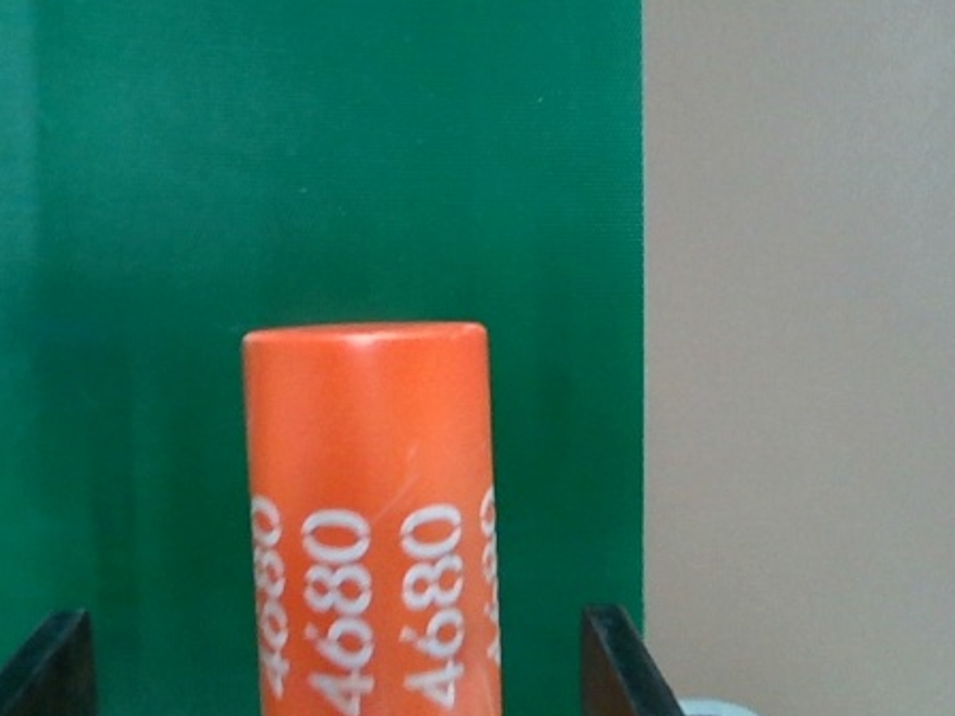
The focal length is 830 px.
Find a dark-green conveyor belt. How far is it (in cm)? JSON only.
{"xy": [282, 114], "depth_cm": 17.3}
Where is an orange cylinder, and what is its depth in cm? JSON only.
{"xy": [371, 561], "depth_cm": 11.8}
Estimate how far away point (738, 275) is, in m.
0.278
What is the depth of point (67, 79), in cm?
16.4
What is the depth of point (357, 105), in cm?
17.6
